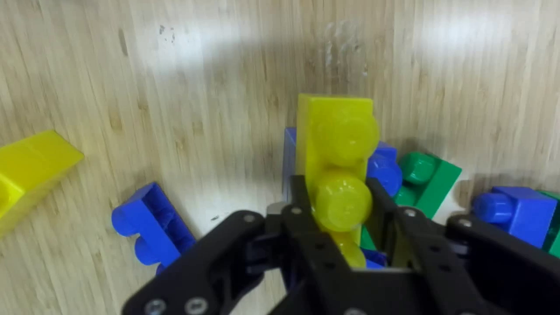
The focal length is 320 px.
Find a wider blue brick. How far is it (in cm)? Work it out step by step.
Location: (146, 217)
Endpoints: (135, 241), (175, 211)
Size in the image = √((175 - 135)² + (241 - 211)²) = 50 px
Physical size ≈ 3.9 cm
Distance from the camera = focal length × physical size / size in the image = 320 × 3.9 / 50 = 25.0 cm
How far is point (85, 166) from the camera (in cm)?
25.5
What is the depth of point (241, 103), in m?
0.256
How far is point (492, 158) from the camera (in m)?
0.296
